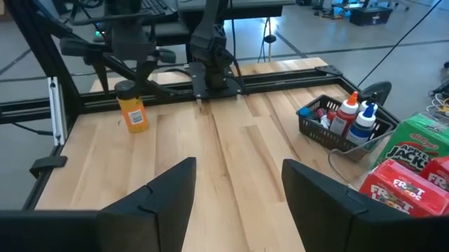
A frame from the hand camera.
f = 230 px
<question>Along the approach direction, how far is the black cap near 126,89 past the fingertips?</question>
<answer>About 35.9 centimeters</answer>
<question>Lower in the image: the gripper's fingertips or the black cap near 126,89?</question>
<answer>The gripper's fingertips</answer>
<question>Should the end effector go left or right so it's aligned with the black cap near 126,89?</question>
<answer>Left</answer>
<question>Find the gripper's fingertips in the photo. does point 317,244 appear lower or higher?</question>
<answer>Lower</answer>
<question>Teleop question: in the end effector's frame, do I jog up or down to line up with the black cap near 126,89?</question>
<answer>Down</answer>
